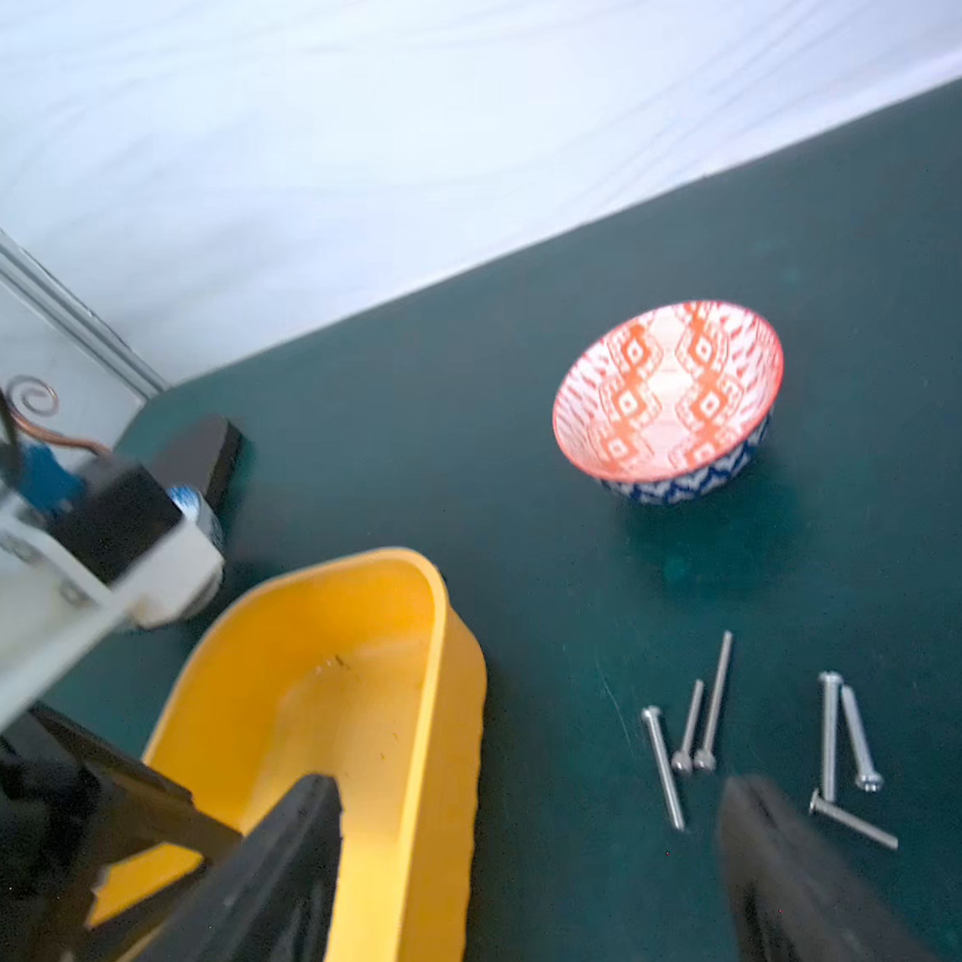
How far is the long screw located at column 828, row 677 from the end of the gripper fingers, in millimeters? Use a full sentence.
The distance from the fingertips to the long screw located at column 828, row 677 is 178 millimeters.
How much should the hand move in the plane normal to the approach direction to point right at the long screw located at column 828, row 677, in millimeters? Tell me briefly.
The gripper should go 122 millimeters right and 73 millimeters down.
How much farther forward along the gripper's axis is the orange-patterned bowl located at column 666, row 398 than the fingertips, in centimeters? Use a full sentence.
Only counting the approach direction, the orange-patterned bowl located at column 666, row 398 is forward of the fingertip plane by 26.4 centimeters.
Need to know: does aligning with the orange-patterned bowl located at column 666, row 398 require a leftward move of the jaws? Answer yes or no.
No
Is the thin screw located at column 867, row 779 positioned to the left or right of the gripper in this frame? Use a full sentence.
In the photo, the thin screw located at column 867, row 779 is found to the right of the gripper.
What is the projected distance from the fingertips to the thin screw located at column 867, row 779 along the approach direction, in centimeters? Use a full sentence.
Along the gripper's pointing direction, the thin screw located at column 867, row 779 lies ahead of the fingertips by 7.4 centimeters.
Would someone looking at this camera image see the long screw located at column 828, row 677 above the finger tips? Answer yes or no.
Yes.
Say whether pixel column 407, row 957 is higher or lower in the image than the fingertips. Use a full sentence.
In the image, pixel column 407, row 957 appears lower than the fingertips.
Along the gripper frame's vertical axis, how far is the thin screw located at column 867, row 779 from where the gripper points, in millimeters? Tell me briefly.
The gripper should go 85 millimeters down.
